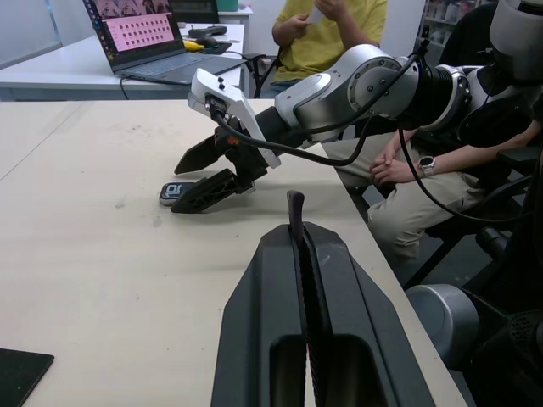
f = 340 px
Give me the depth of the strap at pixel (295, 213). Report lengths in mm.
91 mm.

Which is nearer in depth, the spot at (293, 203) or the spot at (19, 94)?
The spot at (293, 203).

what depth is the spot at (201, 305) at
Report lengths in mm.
243 mm.

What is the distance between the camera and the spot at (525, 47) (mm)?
273 mm.

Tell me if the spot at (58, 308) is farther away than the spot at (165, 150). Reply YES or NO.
NO.

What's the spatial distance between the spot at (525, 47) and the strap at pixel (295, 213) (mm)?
304 mm.

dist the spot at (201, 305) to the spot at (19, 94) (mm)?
958 mm.

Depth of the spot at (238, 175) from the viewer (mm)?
336 mm.

